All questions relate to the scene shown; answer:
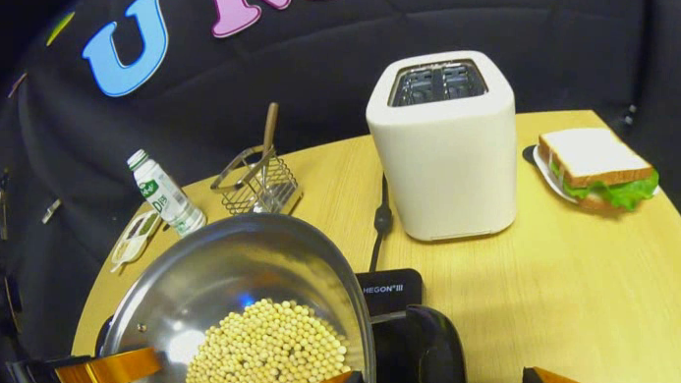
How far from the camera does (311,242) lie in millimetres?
203

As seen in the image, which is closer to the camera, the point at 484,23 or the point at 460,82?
the point at 460,82

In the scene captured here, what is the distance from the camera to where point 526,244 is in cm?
27.2

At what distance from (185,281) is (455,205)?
0.268 meters

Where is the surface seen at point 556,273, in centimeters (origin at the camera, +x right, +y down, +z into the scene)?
(19.6, 8.3, 23.1)

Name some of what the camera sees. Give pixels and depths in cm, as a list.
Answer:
- black induction cooktop (388, 292): 23.5 cm
- sandwich (599, 164): 25.5 cm
- toaster (447, 149): 23.6 cm

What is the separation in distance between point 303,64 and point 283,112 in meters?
0.141

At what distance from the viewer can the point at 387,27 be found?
1.889ft

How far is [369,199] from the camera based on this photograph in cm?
43.3

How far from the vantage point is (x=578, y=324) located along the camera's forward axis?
0.182 m

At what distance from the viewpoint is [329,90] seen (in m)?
0.690

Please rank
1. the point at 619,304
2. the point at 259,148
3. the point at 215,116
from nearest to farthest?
the point at 619,304 → the point at 259,148 → the point at 215,116

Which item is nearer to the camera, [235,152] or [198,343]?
[198,343]

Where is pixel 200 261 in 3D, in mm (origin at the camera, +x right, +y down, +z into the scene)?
(-132, 64, 264)

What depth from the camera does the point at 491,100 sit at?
209 mm

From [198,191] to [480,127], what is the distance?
0.671 meters

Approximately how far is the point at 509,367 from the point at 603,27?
2.611 feet

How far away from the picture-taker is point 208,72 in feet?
2.211
